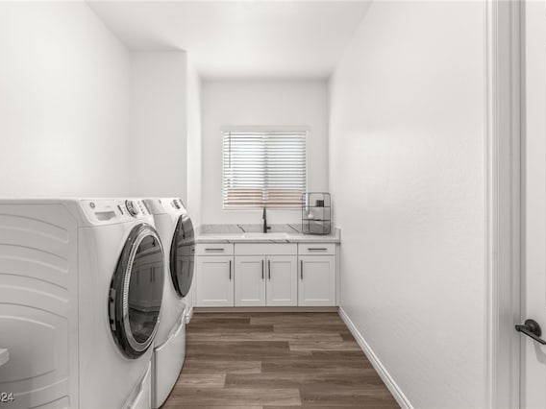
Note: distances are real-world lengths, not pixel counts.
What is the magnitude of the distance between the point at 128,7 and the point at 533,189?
111 inches

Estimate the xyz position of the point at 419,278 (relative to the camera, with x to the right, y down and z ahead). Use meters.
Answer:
(0.74, 0.38, 1.76)

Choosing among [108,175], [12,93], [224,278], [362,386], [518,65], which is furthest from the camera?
[224,278]

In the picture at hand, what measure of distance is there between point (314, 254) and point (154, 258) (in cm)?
223

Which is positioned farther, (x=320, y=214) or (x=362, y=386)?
(x=320, y=214)

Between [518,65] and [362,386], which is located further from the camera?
[362,386]

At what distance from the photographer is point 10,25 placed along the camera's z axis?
68.2 inches

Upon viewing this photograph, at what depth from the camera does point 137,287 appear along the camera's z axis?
4.83ft

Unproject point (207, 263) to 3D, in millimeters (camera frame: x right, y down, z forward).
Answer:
(-687, 617, 3584)

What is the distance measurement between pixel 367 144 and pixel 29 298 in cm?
227

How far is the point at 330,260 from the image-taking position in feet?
12.0

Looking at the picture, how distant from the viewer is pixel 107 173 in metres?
2.86

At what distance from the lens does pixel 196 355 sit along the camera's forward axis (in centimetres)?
264

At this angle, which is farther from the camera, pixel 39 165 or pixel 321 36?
pixel 321 36

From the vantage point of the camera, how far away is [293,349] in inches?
108

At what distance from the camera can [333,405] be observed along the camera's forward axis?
2.01 metres

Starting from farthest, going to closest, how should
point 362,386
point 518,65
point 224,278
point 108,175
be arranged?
point 224,278, point 108,175, point 362,386, point 518,65

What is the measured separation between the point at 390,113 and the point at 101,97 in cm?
222

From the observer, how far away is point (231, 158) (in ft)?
13.9

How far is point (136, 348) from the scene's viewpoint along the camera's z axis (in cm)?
146

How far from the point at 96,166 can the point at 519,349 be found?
9.15 feet

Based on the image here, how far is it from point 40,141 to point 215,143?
234cm

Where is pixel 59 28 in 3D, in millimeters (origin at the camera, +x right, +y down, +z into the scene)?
(-1364, -1125, 2176)
